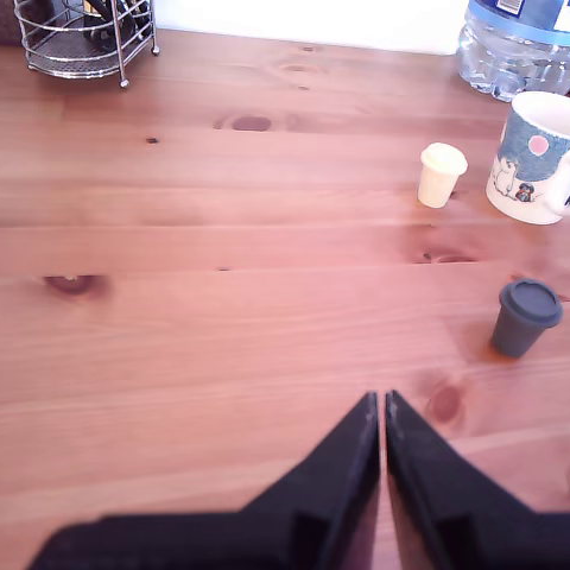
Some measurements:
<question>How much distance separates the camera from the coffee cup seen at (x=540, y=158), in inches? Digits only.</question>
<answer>16.1</answer>
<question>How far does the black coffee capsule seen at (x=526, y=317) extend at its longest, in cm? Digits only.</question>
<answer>4.8</answer>
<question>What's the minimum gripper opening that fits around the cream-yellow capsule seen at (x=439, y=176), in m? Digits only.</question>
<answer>0.030</answer>
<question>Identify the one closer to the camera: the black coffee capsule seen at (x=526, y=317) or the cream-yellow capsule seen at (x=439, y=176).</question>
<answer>black coffee capsule</answer>
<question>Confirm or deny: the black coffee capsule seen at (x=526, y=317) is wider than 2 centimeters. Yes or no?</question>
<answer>yes</answer>
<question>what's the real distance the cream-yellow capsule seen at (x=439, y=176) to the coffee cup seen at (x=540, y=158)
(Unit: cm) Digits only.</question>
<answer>7.7</answer>
